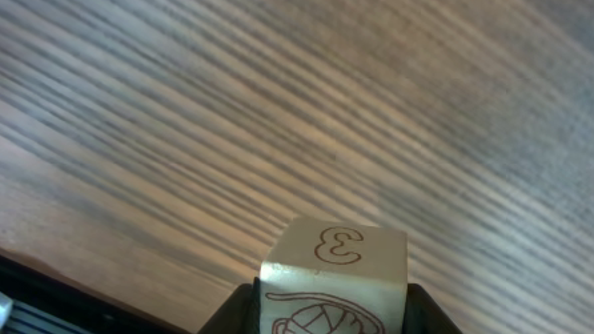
Out of the spot at column 181, row 230 and the spot at column 33, row 290, which is closer in? Use a full sentence.
Weighing the spot at column 181, row 230 against the spot at column 33, row 290 for camera distance, the nearer is the spot at column 181, row 230.

What's the camera's distance to the spot at column 517, row 192 in inches? Use a full sentence.
As far as I can tell, the spot at column 517, row 192 is 5.7 inches from the camera.

The spot at column 236, row 25 from the spot at column 181, row 230, distance in inches? Use a full sentence.
Measured in 3D, the distance from the spot at column 236, row 25 to the spot at column 181, row 230 is 4.4 inches.

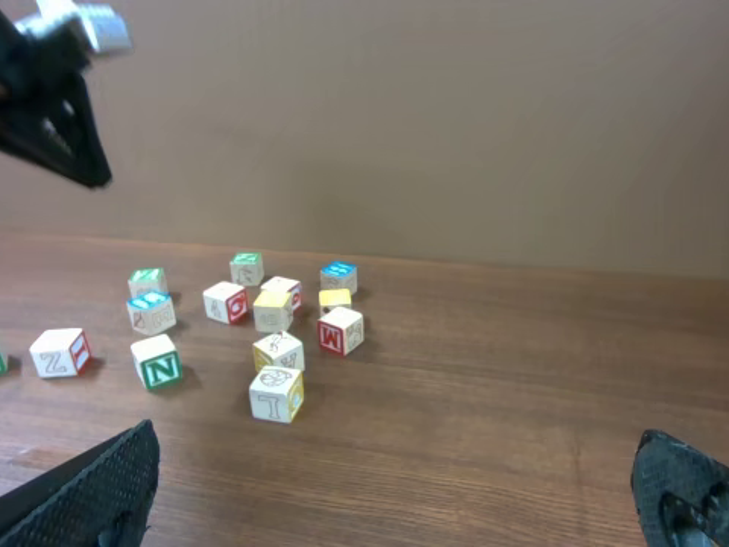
Out of the spot at column 26, row 169 and the spot at column 539, row 295, which is closer in? Use a full sentence.
Weighing the spot at column 26, row 169 against the spot at column 539, row 295 for camera distance, the nearer is the spot at column 539, row 295.

What's the camera's distance to the spot at column 714, row 295 in inches? Use a full sentence.
As far as I can tell, the spot at column 714, row 295 is 21.1 inches from the camera.

The spot at column 539, row 295 from the spot at column 562, row 379, distance in inches? Use a full sentence.
Measured in 3D, the distance from the spot at column 539, row 295 to the spot at column 562, row 379 is 6.0 inches.

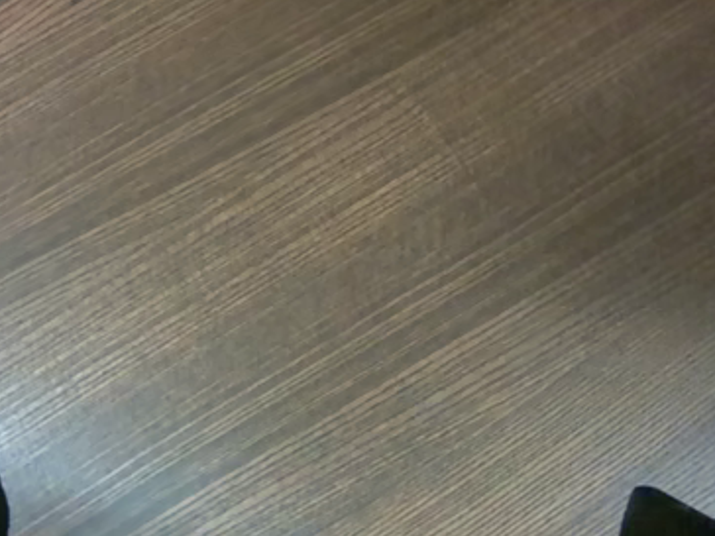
What's the camera's distance to the spot at column 474, row 34 in inches? Use a full sentence.
As far as I can tell, the spot at column 474, row 34 is 11.9 inches from the camera.

The spot at column 323, row 362 from the spot at column 429, row 28, distance in inches? Use a full sentence.
Measured in 3D, the distance from the spot at column 323, row 362 to the spot at column 429, row 28 is 6.4 inches.

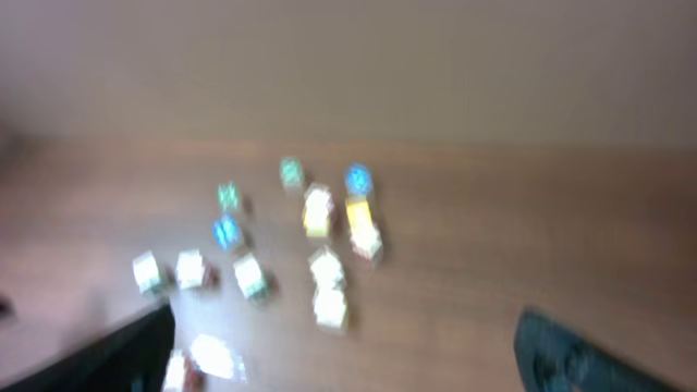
What's the camera's distance to the spot at column 286, row 20 in inches? Use a full sentence.
As far as I can tell, the spot at column 286, row 20 is 19.1 inches from the camera.

The spot at column 680, row 289 from the spot at column 573, row 283, distance in inches? Use a full sentence.
Measured in 3D, the distance from the spot at column 680, row 289 to the spot at column 573, row 283 is 4.1 inches.

